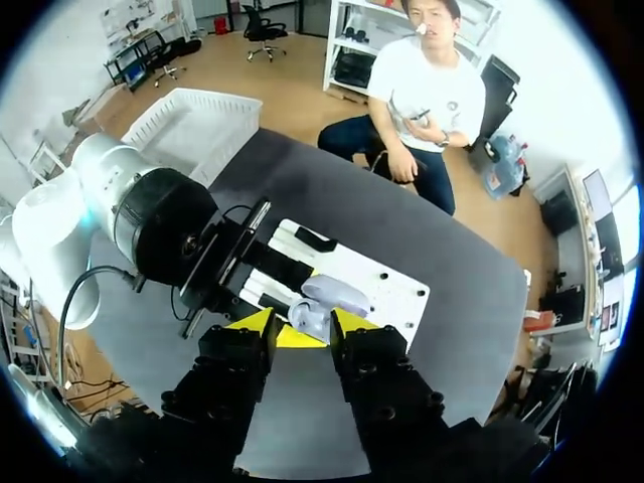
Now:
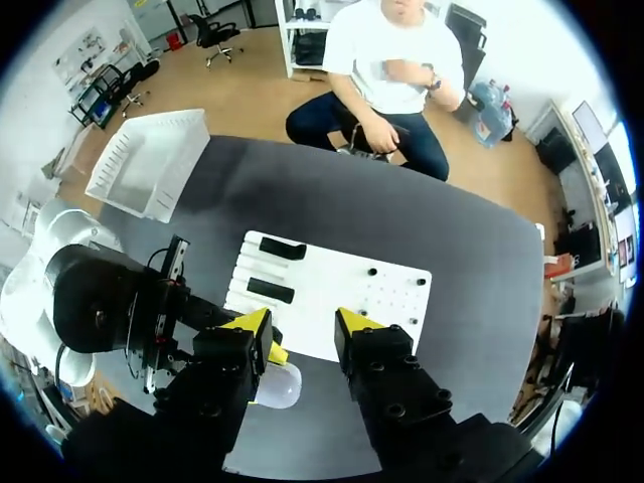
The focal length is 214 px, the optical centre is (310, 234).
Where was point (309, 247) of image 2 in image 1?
[338, 243]
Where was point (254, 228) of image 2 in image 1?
[289, 218]
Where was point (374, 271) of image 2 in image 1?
[386, 275]
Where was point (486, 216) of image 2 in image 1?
[482, 252]
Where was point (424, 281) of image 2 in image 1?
[423, 293]
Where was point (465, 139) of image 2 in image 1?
[475, 186]
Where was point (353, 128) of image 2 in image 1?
[379, 153]
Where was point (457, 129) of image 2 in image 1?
[470, 175]
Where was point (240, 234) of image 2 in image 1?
[276, 220]
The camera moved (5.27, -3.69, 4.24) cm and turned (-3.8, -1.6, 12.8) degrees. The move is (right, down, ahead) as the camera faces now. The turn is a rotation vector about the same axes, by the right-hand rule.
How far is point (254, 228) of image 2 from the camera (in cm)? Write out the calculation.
In image 1: (289, 218)
Lens distortion: small
With the camera's turn undone = (289, 218) rotated by (3.8, 1.6, -12.8) degrees = (290, 208)
Shift in x = 290 - 254 = 36 px
Pixels from centre = 290 - 310 = -20 px
Depth = (focal length * move right - pixels from centre * move ahead) / shift = (214 * 5.27 - (-20) * 4.24) / 36 = (1127.78 - (-84.8)) / 36 = 1212.58 / 36 = 33.7 cm
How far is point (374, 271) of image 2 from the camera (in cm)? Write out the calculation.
In image 1: (386, 275)
Lens distortion: small
With the camera's turn undone = (386, 275) rotated by (3.8, 1.6, -12.8) degrees = (398, 242)
Shift in y = 242 - 271 = -29 px
Pixels from centre = 242 - 234 = 8 px
Depth = (focal length * move down - pixels from centre * move ahead) / shift = (214 * (-3.69) - 8 * 4.24) / (-29) = (-789.66 - 33.92) / (-29) = -823.58 / (-29) = 28.4 cm
